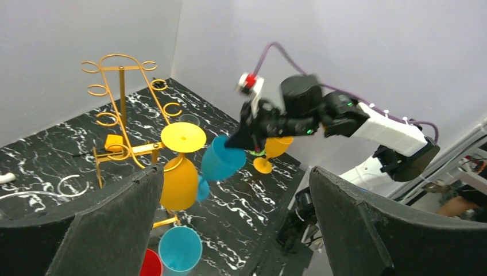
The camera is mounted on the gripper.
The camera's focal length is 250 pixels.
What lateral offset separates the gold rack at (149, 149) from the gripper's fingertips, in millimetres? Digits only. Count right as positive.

-140

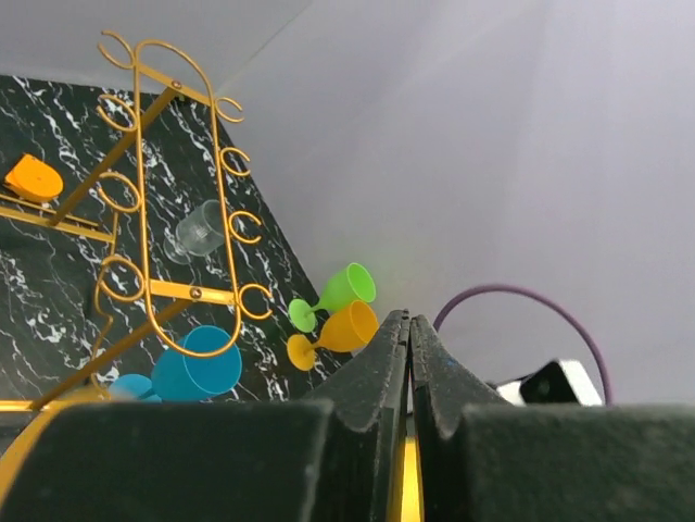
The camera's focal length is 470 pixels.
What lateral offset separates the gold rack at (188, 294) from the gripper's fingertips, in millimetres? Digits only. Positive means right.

-176

